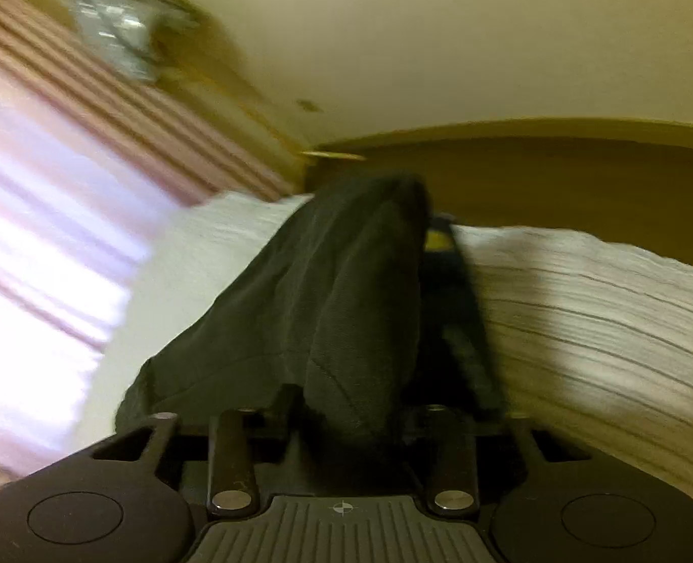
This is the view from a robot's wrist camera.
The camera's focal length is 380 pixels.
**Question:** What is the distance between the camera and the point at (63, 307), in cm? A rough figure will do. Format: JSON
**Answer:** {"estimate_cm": 143}

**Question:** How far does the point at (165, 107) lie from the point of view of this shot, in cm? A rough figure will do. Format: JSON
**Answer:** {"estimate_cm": 141}

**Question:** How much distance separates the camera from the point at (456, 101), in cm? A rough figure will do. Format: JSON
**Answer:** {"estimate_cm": 102}

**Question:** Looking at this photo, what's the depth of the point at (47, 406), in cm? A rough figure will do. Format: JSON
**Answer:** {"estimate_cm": 145}

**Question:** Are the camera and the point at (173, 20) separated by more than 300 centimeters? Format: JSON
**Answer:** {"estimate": false}

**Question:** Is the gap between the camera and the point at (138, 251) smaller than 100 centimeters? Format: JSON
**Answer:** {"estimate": false}

